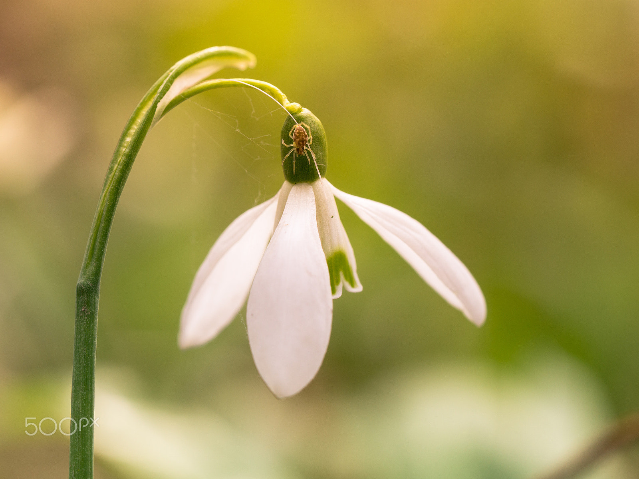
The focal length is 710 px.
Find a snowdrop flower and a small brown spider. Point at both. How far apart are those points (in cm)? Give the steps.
Snowdrop flower: pixel (306, 266), depth ≈ 6.8 cm
Small brown spider: pixel (300, 143), depth ≈ 7.5 cm
Gap across the image ≈ 1.3 cm
Depth gap = 7.5 - 6.8 = 0.7 cm
Straight-line distance = √(gap across the image² + depth gap²) = √(1.3² + 0.7²) = 1.5 cm
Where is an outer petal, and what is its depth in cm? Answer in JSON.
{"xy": [292, 300], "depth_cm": 6.6}
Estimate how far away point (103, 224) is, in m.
0.066
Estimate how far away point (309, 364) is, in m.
0.063
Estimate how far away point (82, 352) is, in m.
0.065
